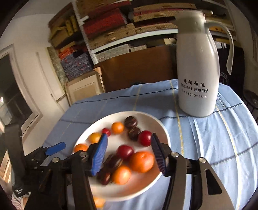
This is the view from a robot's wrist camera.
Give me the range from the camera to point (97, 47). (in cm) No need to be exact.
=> 91 centimetres.
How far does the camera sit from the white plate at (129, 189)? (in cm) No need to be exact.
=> 15 centimetres.
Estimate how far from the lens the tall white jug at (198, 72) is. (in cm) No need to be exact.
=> 18 centimetres.
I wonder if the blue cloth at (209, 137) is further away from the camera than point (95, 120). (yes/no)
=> No.
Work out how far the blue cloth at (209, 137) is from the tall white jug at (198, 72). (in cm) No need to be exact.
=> 17 centimetres.
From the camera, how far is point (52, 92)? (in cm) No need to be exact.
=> 106 centimetres.
